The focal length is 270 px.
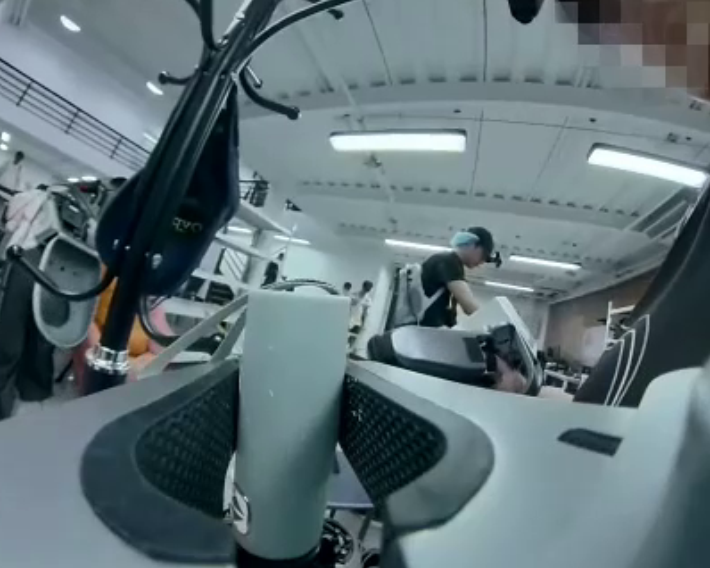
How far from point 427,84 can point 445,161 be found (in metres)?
1.109

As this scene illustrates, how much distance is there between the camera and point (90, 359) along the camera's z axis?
19.2cm

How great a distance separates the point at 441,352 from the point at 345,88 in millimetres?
2191

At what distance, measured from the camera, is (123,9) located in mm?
888

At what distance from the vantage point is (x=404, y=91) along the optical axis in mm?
1788

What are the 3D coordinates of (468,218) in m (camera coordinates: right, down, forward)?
(1.606, -0.853, 3.712)

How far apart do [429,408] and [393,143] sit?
2.307m

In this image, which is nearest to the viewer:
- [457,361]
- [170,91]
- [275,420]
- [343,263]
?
[275,420]

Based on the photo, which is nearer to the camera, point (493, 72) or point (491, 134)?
point (493, 72)

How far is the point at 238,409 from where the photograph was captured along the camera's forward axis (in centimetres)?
9.1

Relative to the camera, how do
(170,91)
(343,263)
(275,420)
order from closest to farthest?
(275,420)
(170,91)
(343,263)

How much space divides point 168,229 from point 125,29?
2770mm

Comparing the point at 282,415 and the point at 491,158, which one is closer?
the point at 282,415

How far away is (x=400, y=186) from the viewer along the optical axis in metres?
3.557

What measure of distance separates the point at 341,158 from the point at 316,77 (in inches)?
45.45

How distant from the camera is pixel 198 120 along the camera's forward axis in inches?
8.86

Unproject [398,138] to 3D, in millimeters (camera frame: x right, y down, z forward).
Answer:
(388, -1119, 1956)

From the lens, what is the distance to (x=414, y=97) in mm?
1771

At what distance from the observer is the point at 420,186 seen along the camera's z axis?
3.433 meters

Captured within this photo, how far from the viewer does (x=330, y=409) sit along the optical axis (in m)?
0.092

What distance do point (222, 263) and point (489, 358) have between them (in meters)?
5.301

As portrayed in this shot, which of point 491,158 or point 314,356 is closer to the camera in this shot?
point 314,356

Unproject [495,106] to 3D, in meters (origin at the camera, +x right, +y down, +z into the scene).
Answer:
(1.099, -1.220, 1.683)
